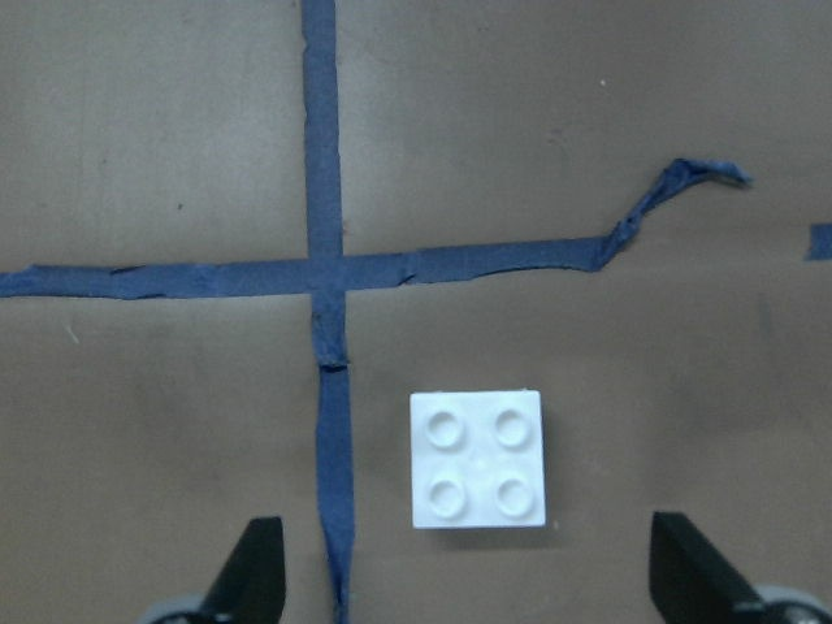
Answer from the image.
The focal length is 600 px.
Query: how much do we translate the arm in the plane at right angles to the fingers to target the block
In centimeters, please. Reply in plain English.
Result: Adjust 0.2 cm right and 2.8 cm up.
Query: From the camera, how far is the block? In centimeters, please. Reply in plain English.
Result: It's roughly 14.7 cm from the lens.
